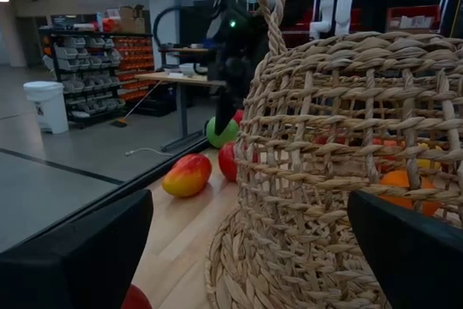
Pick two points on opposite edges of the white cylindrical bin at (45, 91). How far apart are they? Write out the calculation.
Real size ≈ 51.4 cm
Edges: (43, 82), (49, 130)
Size in pixels = √((49 − 43)² + (130 − 82)²) = 48 px
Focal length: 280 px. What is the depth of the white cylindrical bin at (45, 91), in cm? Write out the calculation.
Depth = focal length × real size ÷ size in pixels = 280 × 51.4 ÷ 48 = 299.8 cm
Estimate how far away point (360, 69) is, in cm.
15.4
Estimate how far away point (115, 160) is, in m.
2.53
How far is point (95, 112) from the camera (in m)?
3.46
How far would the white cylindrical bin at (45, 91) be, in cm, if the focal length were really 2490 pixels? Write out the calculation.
Depth = focal length × real size ÷ size in pixels = 2490 × 51.4 ÷ 48 = 2666.4 cm
